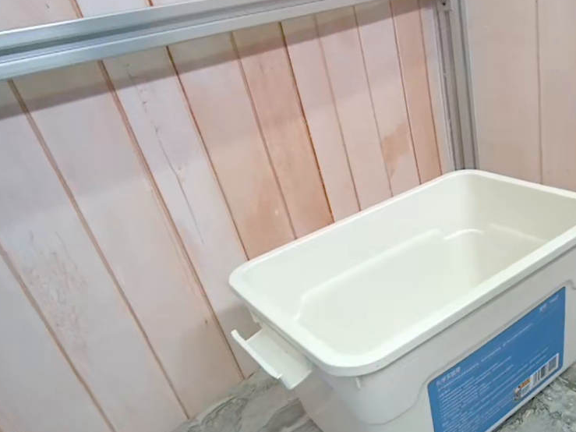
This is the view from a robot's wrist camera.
The distance between the lens and point (366, 30) is 0.77 m.
In the real scene, point (8, 198) and point (252, 12) are separated by 0.29 m, point to point.
Looking at point (40, 387) and point (221, 120), what sits nearer the lens is point (40, 387).
The estimated distance from point (366, 30) to point (259, 1) is 0.19 m.
Point (8, 198) has a depth from the camera of 0.56 m.
